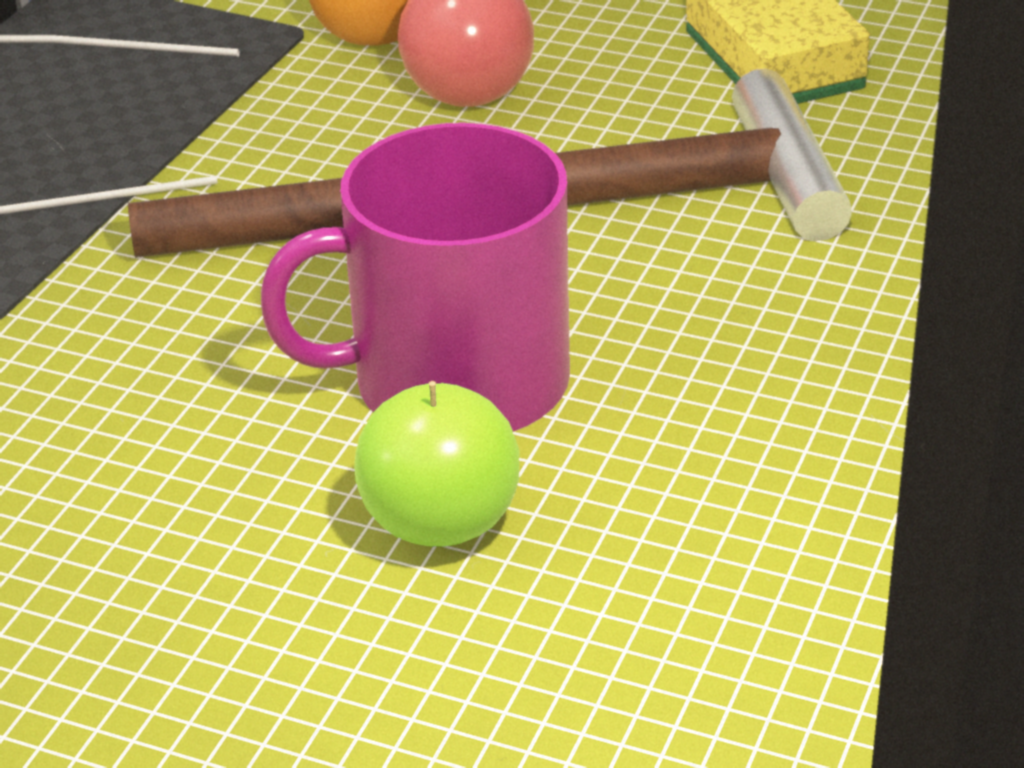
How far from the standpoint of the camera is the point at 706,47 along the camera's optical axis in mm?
1142

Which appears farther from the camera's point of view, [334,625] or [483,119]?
[483,119]

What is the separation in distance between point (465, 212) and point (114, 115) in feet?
0.828

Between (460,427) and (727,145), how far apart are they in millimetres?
269

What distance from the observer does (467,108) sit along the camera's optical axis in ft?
3.641

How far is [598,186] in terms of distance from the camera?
1.023 metres

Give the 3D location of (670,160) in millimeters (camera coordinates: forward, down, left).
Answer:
(1026, -102, -72)

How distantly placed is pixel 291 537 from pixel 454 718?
0.116 m

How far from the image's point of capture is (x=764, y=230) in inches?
40.06

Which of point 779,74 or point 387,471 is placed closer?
point 387,471

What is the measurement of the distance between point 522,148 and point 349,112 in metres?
0.222

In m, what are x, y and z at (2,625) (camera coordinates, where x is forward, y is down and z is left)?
(0.827, 0.089, 0.188)

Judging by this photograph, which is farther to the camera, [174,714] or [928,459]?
[174,714]

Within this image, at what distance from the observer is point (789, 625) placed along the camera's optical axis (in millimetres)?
816

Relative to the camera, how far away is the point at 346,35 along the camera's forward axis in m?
1.142

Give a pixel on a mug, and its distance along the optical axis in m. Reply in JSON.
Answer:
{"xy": [446, 290], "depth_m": 0.859}

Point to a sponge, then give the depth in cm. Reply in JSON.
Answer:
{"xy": [784, 42], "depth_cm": 108.8}

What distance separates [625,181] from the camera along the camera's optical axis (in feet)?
3.360

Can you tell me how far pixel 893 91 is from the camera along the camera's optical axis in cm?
111.1
